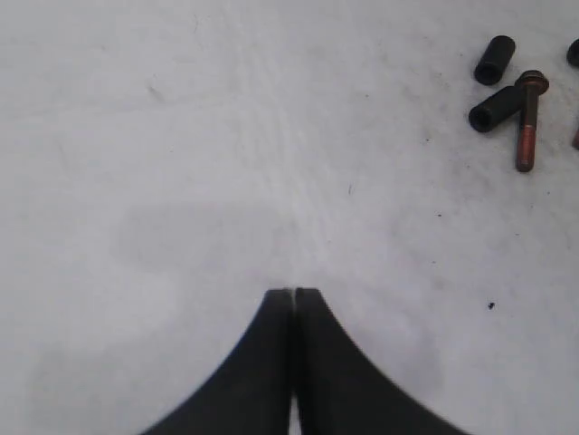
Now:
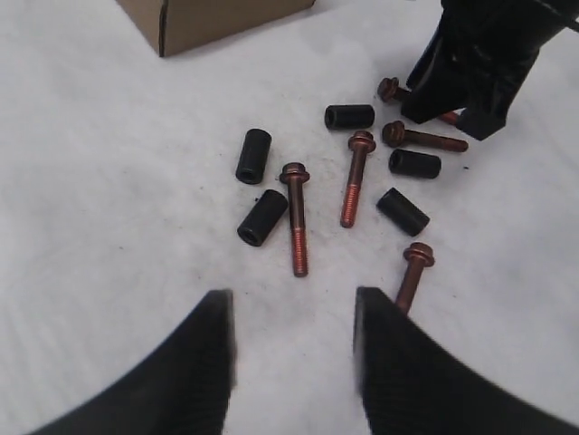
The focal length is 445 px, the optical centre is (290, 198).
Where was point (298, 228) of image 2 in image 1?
[529, 126]
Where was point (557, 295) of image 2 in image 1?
out of view
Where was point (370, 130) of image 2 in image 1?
out of view
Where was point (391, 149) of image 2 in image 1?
out of view
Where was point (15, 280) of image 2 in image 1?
[284, 92]
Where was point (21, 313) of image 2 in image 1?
[284, 114]
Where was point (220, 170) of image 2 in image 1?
[458, 67]
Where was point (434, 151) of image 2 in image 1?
out of view
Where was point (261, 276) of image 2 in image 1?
[484, 159]
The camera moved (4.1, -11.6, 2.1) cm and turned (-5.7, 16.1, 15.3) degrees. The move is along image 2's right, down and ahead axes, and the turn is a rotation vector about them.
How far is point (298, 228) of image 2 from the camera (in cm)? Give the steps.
Match in image 1: (529, 126)
Lens distortion: small
Without the rotation = (529, 126) rotated by (5.7, -16.1, -15.3) degrees = (361, 48)
Shift in y = 48 - 228 = -180 px
Pixels from centre = 48 - 198 = -150 px
Depth = (focal length * move down - pixels from centre * move ahead) / shift = (445 * (-11.6) - (-150) * 2.1) / (-180) = (-5162 - (-315)) / (-180) = -4847 / (-180) = 26.9 cm
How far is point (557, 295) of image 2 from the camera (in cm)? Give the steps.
Match in image 1: out of view, so can't triangulate
Estimated depth ~ 31.7 cm
